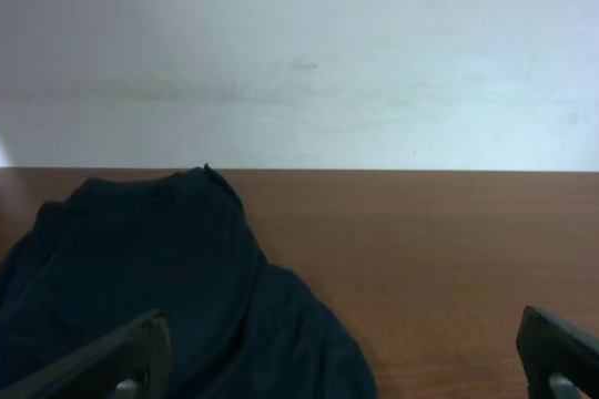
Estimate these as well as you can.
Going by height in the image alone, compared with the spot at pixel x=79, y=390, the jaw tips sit higher.
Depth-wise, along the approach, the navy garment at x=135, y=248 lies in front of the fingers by 9.9 in.
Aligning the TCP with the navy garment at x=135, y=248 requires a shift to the left.
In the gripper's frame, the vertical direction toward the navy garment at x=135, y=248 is down.
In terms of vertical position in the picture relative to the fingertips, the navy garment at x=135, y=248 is further up.
